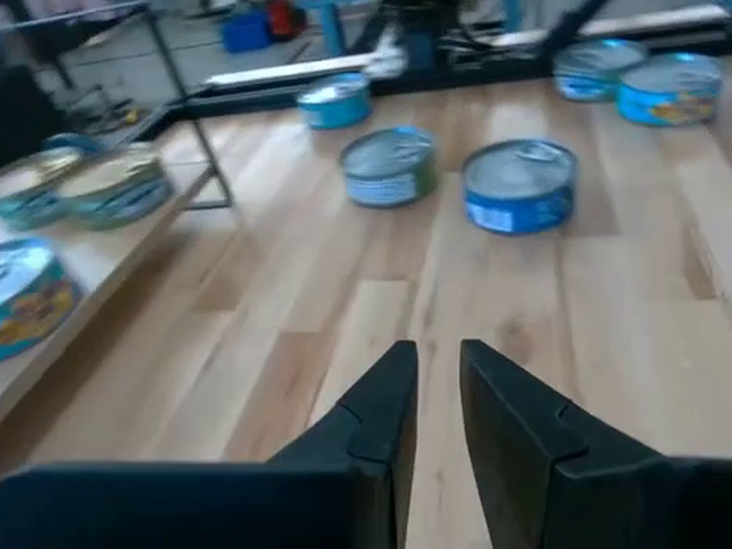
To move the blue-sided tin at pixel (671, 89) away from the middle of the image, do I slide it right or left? Right.
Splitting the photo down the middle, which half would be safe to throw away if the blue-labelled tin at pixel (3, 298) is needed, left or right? Right.
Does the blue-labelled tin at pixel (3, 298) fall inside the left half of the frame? Yes.
